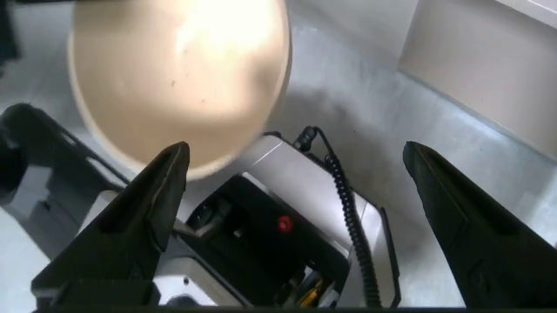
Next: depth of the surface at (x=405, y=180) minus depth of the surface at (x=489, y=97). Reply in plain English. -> The surface at (x=405, y=180) sits 16.2 centimeters further back.
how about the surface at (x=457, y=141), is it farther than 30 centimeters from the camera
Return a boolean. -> True
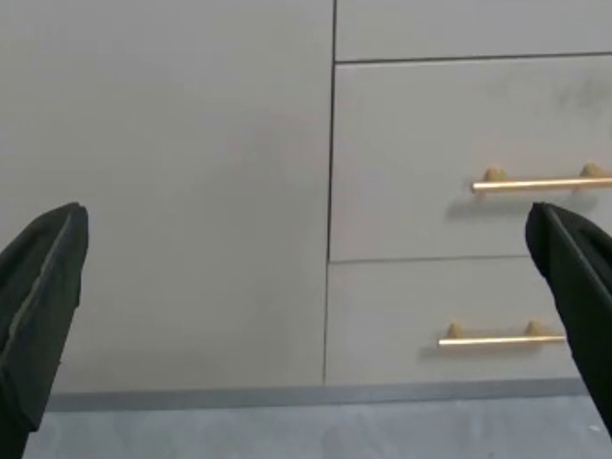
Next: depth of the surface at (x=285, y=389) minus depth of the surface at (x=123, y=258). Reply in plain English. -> The surface at (x=285, y=389) sits 19.3 centimeters further back.
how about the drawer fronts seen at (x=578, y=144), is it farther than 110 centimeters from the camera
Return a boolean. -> False
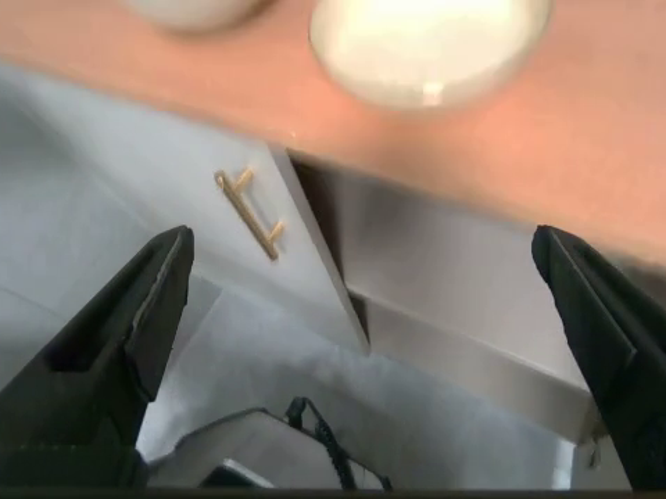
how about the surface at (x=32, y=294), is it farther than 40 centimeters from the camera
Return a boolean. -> True
